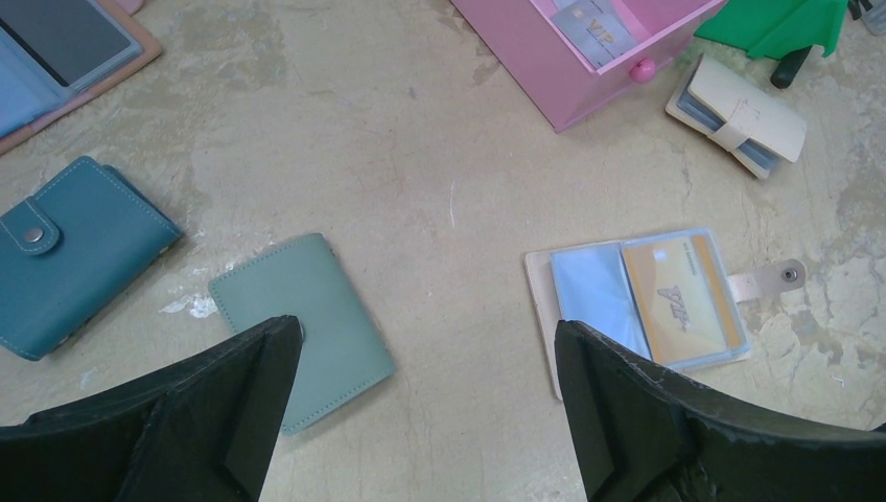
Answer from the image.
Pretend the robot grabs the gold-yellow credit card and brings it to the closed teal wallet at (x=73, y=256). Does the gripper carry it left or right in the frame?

left

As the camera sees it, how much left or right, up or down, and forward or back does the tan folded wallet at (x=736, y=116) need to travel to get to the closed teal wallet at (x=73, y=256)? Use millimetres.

left 454, down 112, back 97

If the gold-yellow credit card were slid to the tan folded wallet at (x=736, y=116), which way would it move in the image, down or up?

up

